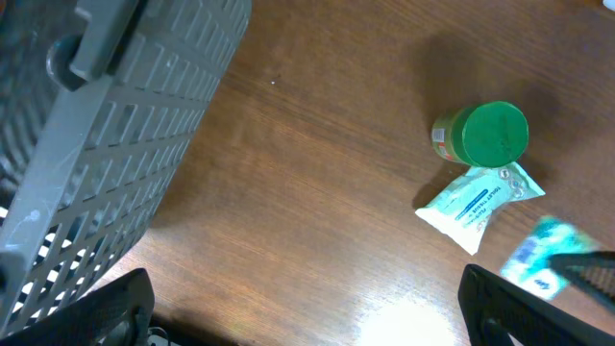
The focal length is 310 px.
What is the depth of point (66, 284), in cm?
22.9
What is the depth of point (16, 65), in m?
0.37
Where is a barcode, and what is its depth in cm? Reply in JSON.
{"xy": [438, 131], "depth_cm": 36.0}
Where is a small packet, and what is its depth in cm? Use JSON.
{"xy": [457, 212], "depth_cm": 36.5}
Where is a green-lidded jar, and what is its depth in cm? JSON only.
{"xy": [481, 134], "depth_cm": 30.4}
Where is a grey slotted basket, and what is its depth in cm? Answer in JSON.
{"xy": [122, 123], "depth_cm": 18.3}
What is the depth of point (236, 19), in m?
0.30
